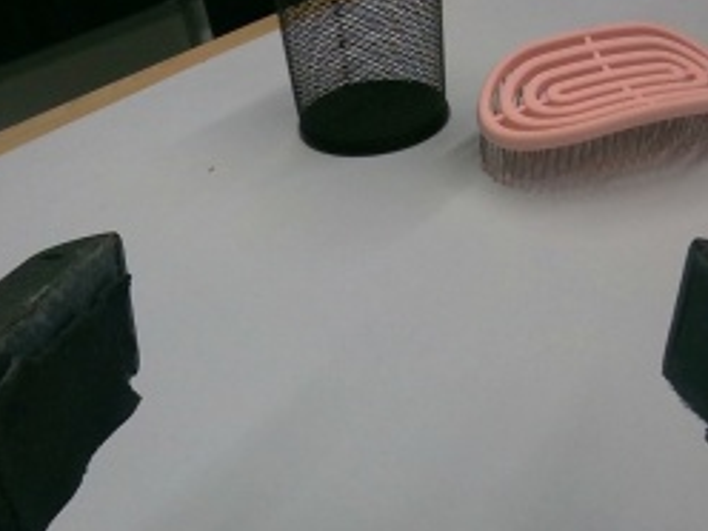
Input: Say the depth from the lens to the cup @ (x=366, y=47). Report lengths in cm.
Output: 28.8 centimeters.
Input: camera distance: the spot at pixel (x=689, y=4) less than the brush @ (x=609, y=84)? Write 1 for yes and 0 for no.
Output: 0
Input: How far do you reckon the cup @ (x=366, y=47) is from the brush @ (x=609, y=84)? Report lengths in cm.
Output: 10.9 centimeters.
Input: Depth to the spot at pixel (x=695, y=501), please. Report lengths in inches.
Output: 5.9 inches.
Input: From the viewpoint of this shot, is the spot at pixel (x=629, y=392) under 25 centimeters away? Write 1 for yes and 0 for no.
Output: 1
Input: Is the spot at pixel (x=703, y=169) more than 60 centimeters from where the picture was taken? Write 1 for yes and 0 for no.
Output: 0
